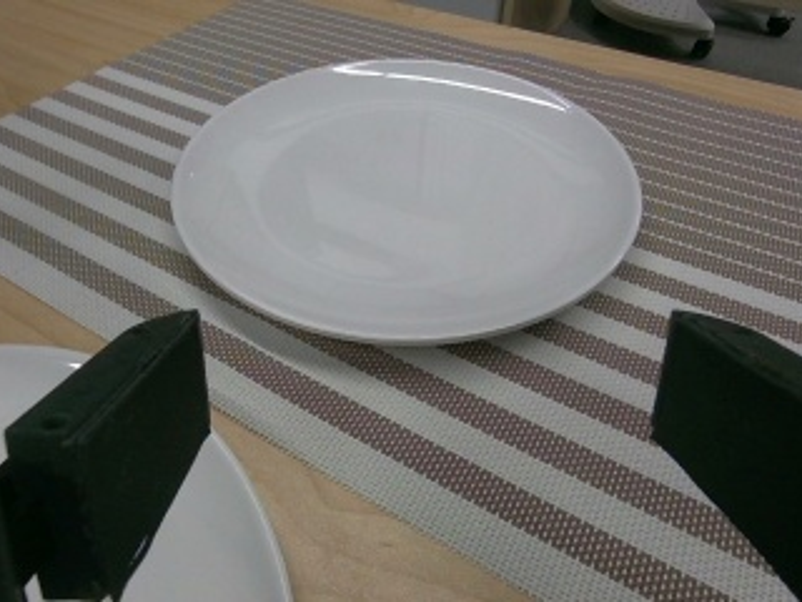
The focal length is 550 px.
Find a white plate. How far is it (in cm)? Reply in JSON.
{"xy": [407, 191], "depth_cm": 25.2}
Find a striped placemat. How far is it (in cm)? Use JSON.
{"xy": [758, 161], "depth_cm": 27.3}
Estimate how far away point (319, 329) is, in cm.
17.9
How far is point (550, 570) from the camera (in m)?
0.147
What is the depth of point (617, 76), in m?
0.334
